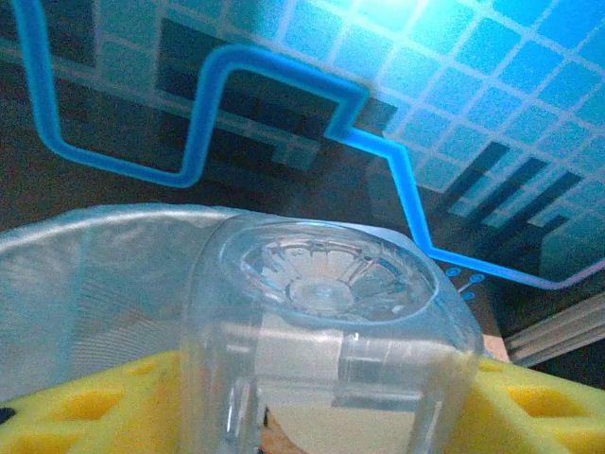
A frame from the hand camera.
Input: Estimate depth: the spot at pixel (72, 378). Answer in centimetres.
Output: Approx. 18 centimetres.
Input: Quick one: the spot at pixel (235, 195) nearer the lens than the spot at pixel (266, 49)? Answer yes or no.
Output: No.
Input: Estimate, in the real 3D scene, the distance from the spot at pixel (119, 282) to the spot at pixel (5, 218). Answer in centimetres.
Output: Approx. 32 centimetres.
Input: Guess how far the spot at pixel (5, 218) is from the lens. Answer in centimetres.
Output: Approx. 38 centimetres.
